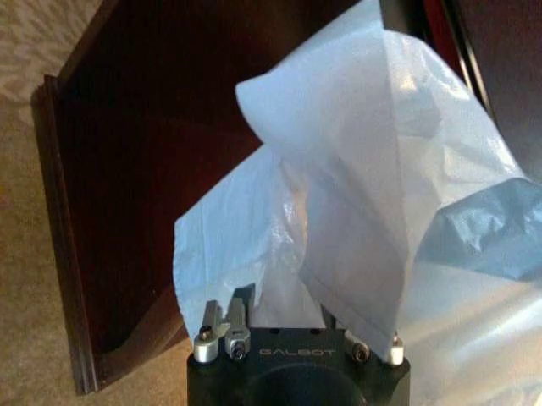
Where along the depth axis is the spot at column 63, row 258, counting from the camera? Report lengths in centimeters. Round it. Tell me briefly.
Maybe 48 cm.
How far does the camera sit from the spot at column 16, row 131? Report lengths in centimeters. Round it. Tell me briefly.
Looks like 50 cm.
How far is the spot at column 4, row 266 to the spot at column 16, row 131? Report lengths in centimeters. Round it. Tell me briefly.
Around 19 cm.
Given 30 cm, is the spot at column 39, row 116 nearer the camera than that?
No
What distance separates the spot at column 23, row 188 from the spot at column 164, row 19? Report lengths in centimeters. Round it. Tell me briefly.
About 34 cm apart.
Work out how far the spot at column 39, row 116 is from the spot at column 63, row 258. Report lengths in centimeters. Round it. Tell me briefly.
Estimated: 21 cm.
